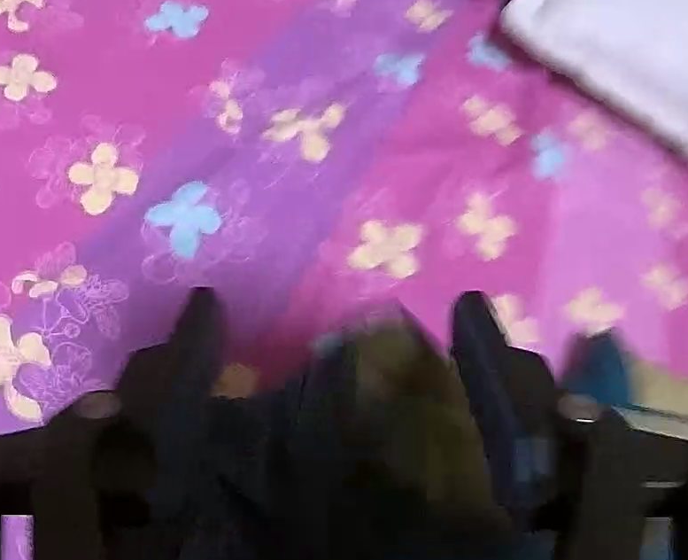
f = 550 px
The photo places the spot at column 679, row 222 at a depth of 40 centimeters.
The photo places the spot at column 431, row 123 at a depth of 35 centimeters.
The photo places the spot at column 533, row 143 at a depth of 38 centimeters.
